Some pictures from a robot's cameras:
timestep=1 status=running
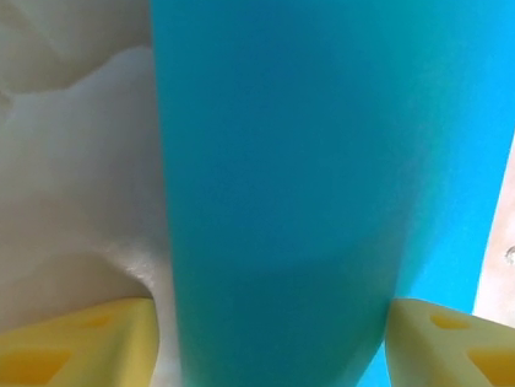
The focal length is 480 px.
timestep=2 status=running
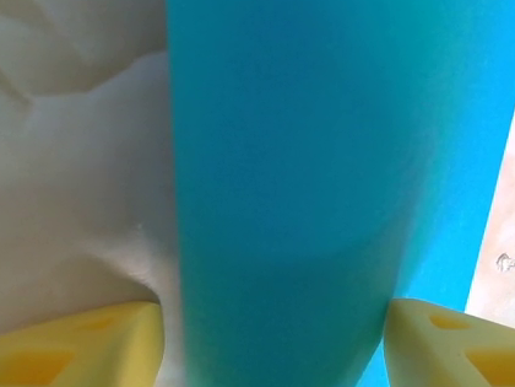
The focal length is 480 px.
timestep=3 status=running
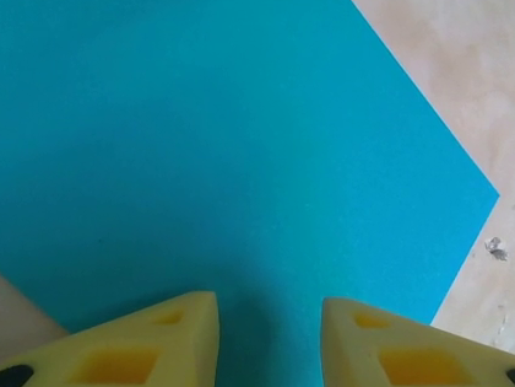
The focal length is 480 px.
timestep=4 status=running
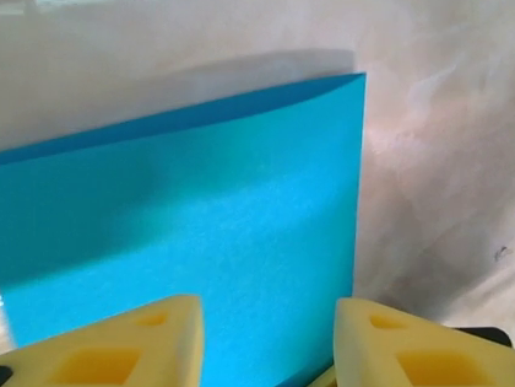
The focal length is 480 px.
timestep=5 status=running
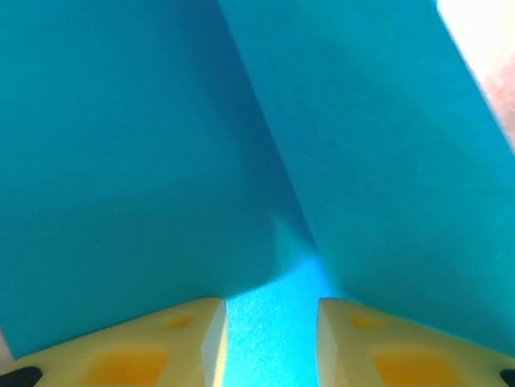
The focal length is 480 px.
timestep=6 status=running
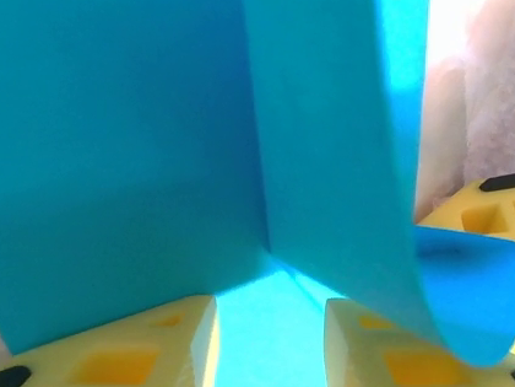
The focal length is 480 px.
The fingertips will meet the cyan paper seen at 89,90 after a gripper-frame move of 2.4 cm to the left, 5.0 cm up and 0.9 cm back.
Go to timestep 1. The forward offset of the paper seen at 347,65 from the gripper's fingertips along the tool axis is 1.0 cm.
